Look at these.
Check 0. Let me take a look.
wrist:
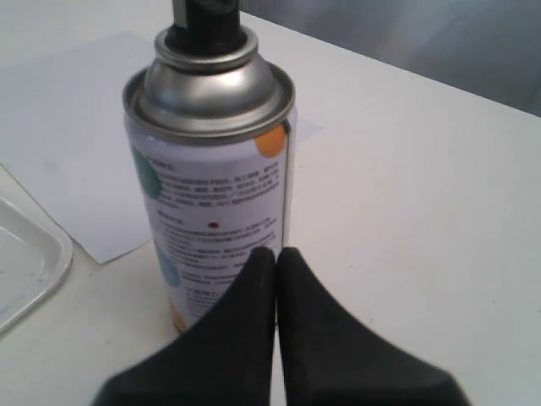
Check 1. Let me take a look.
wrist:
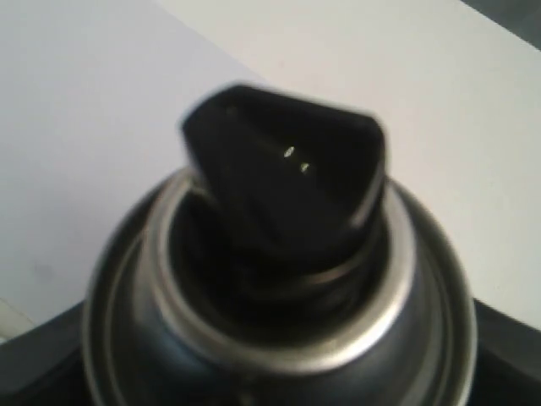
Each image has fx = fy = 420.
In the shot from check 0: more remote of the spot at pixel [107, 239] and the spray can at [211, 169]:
The spot at pixel [107, 239].
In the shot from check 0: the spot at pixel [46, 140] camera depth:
341 mm.
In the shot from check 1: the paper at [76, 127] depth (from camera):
280 mm.
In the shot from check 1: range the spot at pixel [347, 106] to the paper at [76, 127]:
188 mm.
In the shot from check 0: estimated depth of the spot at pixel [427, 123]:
378 mm.
